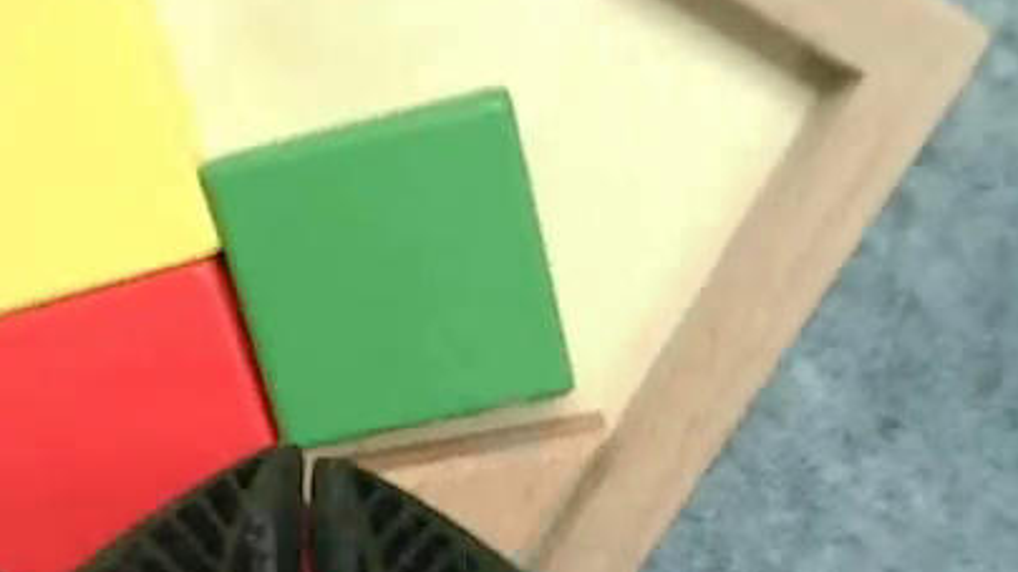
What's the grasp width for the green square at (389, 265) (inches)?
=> Best guess: 1.4 in.
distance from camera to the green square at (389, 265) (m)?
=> It's about 0.129 m away.
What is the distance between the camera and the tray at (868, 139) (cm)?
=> About 12.4 cm.
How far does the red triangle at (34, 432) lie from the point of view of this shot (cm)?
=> I'd say 13.6 cm.
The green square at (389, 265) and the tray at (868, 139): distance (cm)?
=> 5.4 cm
